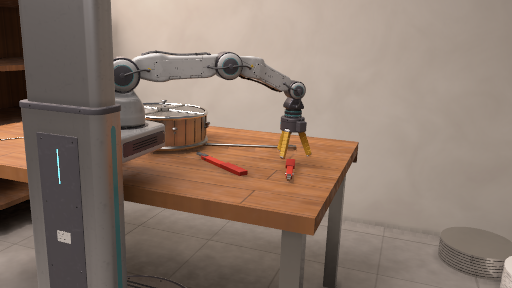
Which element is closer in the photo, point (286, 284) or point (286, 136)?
point (286, 284)

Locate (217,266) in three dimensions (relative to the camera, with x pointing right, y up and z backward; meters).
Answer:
(-0.209, -0.664, -2.285)

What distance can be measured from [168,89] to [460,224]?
7.342 feet

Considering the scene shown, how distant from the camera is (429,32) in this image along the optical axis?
2515 millimetres

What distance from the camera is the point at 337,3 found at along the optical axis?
104.66 inches

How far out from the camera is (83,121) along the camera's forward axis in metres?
1.054

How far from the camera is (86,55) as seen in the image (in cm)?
102.7

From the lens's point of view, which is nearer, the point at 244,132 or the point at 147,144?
the point at 147,144

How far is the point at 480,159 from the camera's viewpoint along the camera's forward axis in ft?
8.417

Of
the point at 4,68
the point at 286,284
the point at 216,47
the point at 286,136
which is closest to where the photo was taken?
the point at 286,284

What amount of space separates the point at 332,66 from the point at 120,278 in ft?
6.548

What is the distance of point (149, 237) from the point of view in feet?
8.498

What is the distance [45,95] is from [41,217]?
1.130 feet

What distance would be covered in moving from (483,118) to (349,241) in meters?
1.091

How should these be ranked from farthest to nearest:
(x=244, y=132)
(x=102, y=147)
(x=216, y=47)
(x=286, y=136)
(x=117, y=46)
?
(x=117, y=46) → (x=216, y=47) → (x=244, y=132) → (x=286, y=136) → (x=102, y=147)

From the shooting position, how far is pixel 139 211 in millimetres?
2973

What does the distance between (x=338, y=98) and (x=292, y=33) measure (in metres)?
0.528

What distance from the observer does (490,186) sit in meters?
2.578

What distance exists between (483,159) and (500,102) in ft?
1.159

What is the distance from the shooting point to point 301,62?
2.815m

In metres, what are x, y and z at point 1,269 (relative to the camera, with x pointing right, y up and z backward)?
(-1.318, -0.650, -2.183)

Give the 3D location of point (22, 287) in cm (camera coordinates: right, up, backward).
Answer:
(-112.7, -69.3, -203.4)

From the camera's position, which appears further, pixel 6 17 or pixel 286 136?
pixel 6 17
